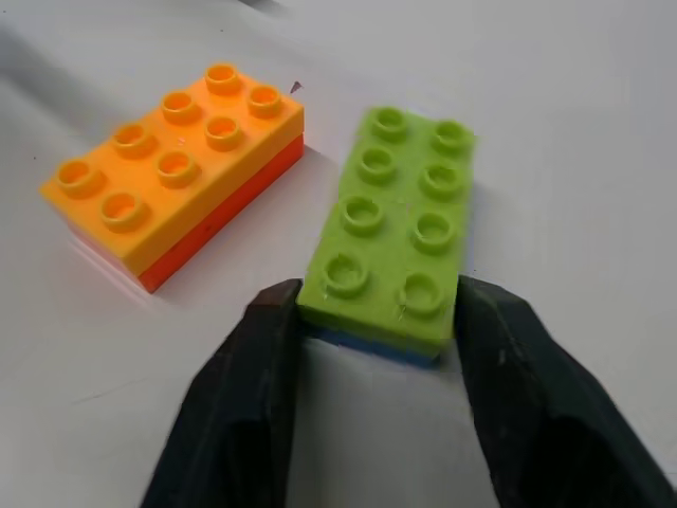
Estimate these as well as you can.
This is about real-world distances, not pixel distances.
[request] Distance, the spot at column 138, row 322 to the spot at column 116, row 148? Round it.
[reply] approx. 4 cm
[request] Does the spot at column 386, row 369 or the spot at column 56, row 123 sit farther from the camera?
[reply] the spot at column 56, row 123
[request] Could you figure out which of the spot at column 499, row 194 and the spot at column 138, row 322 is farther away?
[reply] the spot at column 499, row 194
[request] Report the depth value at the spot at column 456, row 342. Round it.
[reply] approx. 10 cm
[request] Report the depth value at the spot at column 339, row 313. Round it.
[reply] approx. 9 cm
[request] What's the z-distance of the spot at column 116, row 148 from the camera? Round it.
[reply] approx. 10 cm
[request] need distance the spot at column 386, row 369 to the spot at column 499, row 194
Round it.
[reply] approx. 7 cm
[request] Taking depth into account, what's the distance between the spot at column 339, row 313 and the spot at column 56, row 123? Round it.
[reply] approx. 12 cm
